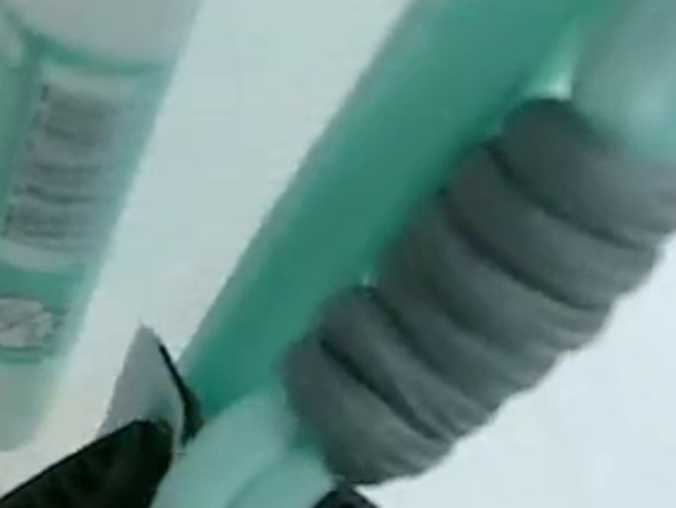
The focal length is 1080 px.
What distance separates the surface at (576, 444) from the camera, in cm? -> 26.6
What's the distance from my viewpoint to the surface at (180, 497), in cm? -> 11.0
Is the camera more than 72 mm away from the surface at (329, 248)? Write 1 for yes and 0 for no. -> 1
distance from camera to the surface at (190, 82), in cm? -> 28.9
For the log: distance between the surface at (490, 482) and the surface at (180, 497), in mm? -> 154
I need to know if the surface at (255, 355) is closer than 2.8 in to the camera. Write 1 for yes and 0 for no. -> 0
